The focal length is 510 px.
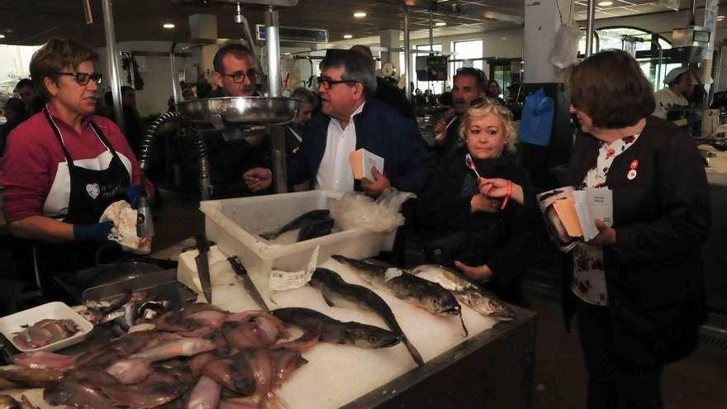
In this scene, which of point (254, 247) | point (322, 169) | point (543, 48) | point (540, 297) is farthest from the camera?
point (543, 48)

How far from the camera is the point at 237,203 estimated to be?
2.07 meters

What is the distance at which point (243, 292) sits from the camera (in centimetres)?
167

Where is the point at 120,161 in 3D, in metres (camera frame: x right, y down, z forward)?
(-1.08, -0.19, 2.28)

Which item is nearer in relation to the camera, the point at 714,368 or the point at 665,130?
the point at 665,130

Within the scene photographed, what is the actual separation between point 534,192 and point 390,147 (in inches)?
28.5

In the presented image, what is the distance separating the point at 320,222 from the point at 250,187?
2.87 ft

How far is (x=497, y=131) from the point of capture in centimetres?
230

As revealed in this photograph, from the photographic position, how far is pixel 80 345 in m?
1.38

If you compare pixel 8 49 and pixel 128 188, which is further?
pixel 8 49

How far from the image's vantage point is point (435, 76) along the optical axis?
296 inches

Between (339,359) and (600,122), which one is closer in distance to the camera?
(339,359)

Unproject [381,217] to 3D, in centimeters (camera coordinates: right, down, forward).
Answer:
(7, 5, 189)

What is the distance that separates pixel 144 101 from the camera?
15.9 metres

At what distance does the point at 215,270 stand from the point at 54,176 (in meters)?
0.90

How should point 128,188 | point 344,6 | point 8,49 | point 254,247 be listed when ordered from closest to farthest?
1. point 254,247
2. point 128,188
3. point 344,6
4. point 8,49

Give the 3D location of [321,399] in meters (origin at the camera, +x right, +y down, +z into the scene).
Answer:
(-0.09, 0.43, 1.13)

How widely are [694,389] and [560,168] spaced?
1618 millimetres

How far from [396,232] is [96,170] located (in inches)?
51.5

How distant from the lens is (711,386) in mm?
2875

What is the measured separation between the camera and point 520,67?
13.3 m

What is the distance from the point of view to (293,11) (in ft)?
37.2

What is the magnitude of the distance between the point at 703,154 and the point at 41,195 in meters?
4.22
